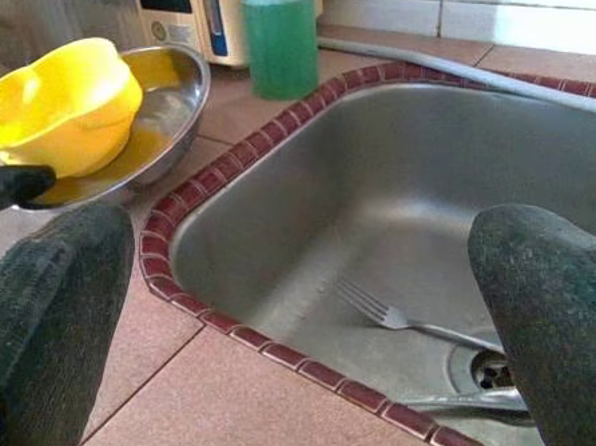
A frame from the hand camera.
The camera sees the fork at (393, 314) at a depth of 47 cm.
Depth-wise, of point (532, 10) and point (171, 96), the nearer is point (171, 96).
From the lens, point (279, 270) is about 47 cm away.
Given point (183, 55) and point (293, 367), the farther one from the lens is point (183, 55).
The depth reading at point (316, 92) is 47 cm.
